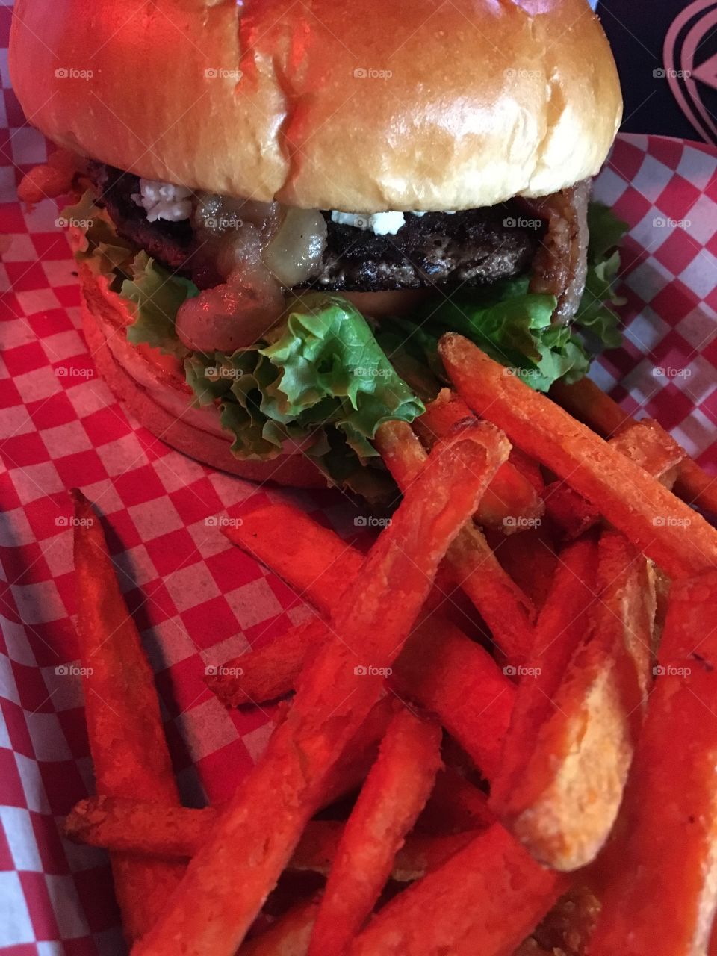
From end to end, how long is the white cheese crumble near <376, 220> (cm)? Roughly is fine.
Approx. 2 cm.
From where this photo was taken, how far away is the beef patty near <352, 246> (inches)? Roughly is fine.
Approx. 8 in.
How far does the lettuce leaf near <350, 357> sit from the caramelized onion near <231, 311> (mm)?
Approx. 23 mm.
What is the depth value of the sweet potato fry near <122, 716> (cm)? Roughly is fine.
Approx. 17 cm.
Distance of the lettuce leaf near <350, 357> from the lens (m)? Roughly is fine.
Approx. 0.19 m.
